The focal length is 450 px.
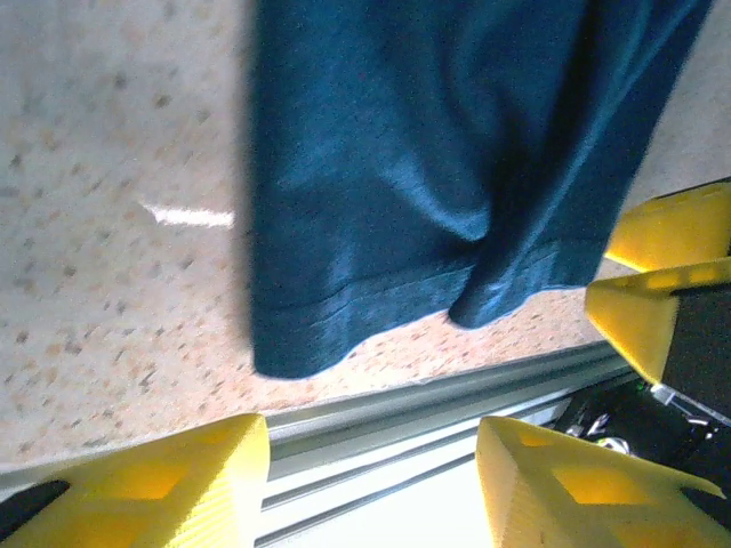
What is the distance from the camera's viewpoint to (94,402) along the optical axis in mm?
120

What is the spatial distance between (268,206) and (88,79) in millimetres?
46

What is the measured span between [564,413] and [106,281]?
385 mm

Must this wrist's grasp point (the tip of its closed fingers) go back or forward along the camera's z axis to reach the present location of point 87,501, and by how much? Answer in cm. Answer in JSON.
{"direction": "back", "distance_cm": 3.4}

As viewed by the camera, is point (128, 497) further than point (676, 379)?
No

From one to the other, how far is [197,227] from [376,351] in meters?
0.10

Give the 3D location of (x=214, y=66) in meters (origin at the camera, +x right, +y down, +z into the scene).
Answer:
(-0.033, -0.044, 0.095)

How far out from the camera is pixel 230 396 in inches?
5.83

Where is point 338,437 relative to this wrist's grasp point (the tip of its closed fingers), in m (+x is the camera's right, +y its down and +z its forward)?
(-0.013, 0.040, 0.107)

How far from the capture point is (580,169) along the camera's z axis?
189 millimetres

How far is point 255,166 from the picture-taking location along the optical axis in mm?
111

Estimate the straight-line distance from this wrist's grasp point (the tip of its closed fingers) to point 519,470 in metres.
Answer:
0.03

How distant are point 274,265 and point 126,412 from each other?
6.1 cm

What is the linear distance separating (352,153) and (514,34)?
60mm

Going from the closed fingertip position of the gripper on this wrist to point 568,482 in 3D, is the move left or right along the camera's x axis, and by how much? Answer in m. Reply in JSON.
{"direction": "right", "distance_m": 0.031}

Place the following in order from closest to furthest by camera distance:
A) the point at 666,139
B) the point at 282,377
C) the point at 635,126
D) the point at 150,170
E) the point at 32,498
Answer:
the point at 32,498 → the point at 150,170 → the point at 282,377 → the point at 635,126 → the point at 666,139

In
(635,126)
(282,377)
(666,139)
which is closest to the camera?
(282,377)

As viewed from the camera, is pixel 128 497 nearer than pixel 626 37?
Yes

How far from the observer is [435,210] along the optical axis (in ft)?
0.48

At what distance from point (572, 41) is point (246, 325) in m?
0.14

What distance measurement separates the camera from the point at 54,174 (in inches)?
3.48

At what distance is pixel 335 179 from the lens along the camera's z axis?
12.1 cm

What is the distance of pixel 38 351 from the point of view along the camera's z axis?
0.343 ft

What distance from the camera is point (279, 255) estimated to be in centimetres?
12.2

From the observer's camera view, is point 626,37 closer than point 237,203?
No

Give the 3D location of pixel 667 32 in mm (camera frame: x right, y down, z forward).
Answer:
(115, -92, 167)

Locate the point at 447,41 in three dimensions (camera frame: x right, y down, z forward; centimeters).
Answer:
(2.2, -6.1, 11.6)
